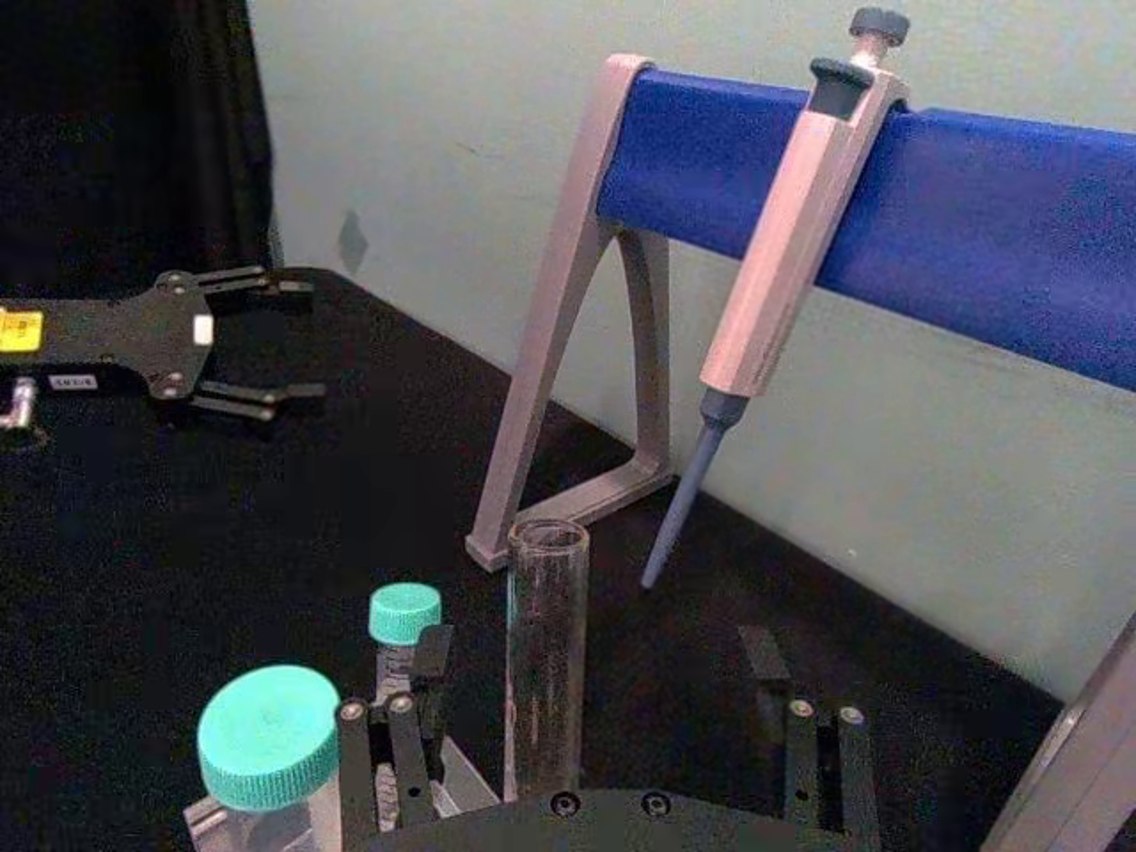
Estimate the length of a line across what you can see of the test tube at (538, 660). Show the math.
Actual size ~ 1.8 cm
Opposite edges: (506, 659), (584, 662)
Apparent size = sqrt((584 - 506)**2 + (662 - 659)**2) = 78 px
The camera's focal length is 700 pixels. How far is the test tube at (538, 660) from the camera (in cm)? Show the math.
Distance from the camera = focal length * actual size / apparent size = 700 * 1.8 / 78 = 16.2 cm
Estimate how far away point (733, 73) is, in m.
0.399
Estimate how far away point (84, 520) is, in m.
0.420
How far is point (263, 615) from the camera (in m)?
0.367
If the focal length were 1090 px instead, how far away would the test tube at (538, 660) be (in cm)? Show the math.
Distance from the camera = focal length * actual size / apparent size = 1090 * 1.8 / 78 = 25.2 cm
